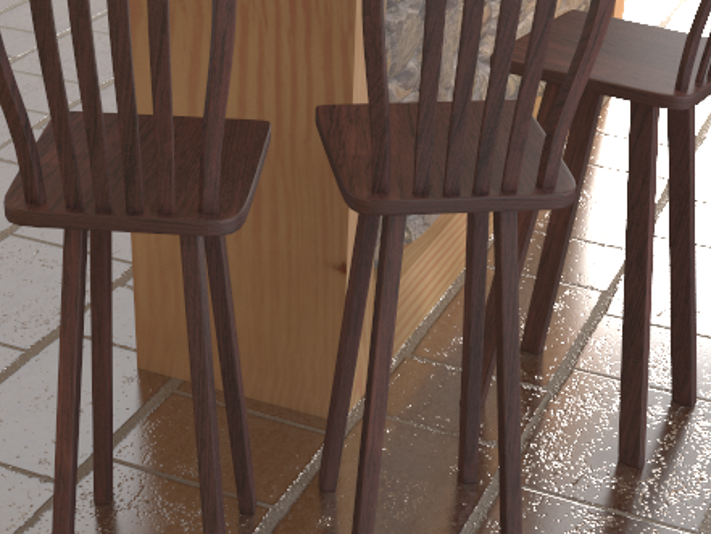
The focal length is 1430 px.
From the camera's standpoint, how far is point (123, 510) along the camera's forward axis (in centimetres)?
293

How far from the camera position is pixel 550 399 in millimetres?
3365

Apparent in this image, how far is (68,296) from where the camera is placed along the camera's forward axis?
2358 mm

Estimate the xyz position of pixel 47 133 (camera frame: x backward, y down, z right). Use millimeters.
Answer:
(-2483, -233, -537)

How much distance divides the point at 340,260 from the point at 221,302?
1.63 ft

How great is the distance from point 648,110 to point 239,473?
109 centimetres

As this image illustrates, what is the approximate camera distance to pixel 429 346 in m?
3.56

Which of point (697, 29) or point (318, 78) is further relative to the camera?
point (318, 78)

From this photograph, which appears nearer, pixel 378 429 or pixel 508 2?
pixel 508 2

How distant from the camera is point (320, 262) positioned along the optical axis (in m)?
3.09

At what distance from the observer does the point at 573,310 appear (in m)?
3.75

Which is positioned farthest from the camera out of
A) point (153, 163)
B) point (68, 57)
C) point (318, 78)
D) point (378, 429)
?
point (68, 57)

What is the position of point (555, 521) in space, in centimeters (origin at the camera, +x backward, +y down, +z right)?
(-295, 53, 41)

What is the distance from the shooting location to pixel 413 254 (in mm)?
3552

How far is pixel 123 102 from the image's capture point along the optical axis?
2.09 metres

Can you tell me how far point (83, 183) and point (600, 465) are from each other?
1403mm

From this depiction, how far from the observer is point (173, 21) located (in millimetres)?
2978

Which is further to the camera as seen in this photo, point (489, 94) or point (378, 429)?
point (378, 429)

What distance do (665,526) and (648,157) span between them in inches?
29.8

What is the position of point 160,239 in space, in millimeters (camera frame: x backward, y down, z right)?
(-3231, -62, -443)

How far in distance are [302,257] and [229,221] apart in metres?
0.90

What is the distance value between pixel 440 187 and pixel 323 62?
649 millimetres

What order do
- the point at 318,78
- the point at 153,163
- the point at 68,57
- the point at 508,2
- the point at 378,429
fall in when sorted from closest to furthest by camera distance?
1. the point at 508,2
2. the point at 153,163
3. the point at 378,429
4. the point at 318,78
5. the point at 68,57
